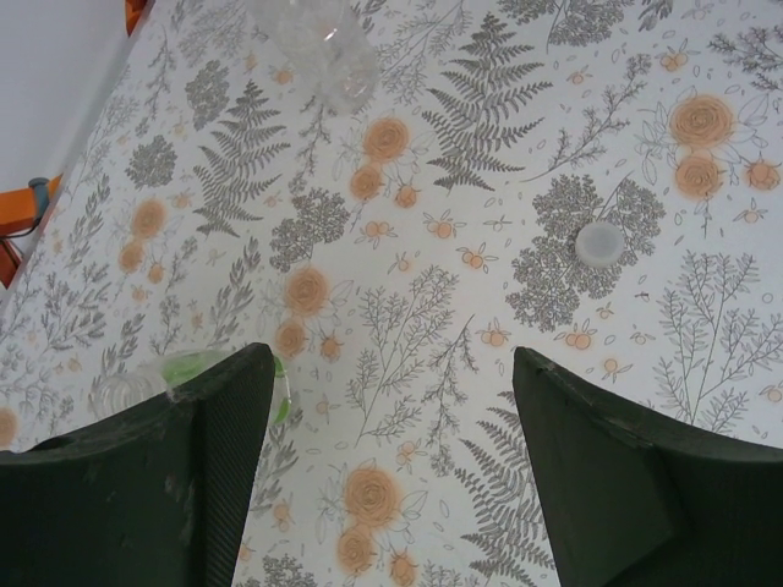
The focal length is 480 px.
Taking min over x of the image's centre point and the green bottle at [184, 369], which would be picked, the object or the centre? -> the object
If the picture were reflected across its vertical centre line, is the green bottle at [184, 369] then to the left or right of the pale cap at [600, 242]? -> right
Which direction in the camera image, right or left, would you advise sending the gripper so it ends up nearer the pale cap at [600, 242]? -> right
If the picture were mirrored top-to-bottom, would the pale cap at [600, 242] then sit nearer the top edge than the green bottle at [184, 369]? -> no
